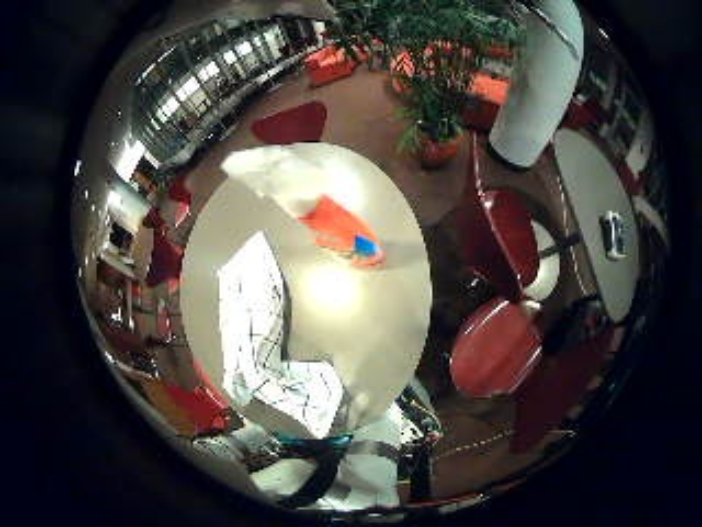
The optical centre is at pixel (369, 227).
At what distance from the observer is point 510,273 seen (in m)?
0.28

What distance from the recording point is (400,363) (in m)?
0.25

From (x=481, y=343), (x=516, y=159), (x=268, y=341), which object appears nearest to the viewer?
(x=268, y=341)

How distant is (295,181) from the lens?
107 mm

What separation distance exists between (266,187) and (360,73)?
4416 millimetres

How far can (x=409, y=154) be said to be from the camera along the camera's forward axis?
60.50 inches

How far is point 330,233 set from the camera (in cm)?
16.6

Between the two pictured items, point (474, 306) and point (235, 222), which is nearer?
point (235, 222)

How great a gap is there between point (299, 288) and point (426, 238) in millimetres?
995

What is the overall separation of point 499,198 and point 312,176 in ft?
3.24

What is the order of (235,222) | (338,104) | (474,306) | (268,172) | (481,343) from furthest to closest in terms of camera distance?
1. (338,104)
2. (474,306)
3. (481,343)
4. (235,222)
5. (268,172)

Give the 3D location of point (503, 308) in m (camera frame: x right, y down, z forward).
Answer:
(0.580, 0.390, 0.556)

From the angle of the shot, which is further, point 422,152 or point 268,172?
point 422,152

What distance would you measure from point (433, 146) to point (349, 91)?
2438mm

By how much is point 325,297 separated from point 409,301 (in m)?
0.17

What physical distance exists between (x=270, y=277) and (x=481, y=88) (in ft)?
7.16

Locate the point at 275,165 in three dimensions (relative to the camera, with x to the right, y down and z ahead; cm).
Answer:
(-6.5, -3.6, 9.5)

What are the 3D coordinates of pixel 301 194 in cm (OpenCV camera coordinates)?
(-5.5, -2.0, 11.9)

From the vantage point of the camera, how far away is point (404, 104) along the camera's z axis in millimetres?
1940

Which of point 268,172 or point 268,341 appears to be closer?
point 268,172

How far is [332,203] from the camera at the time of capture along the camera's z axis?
6.26 inches

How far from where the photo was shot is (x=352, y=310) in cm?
30.3

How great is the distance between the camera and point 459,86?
2.558 ft
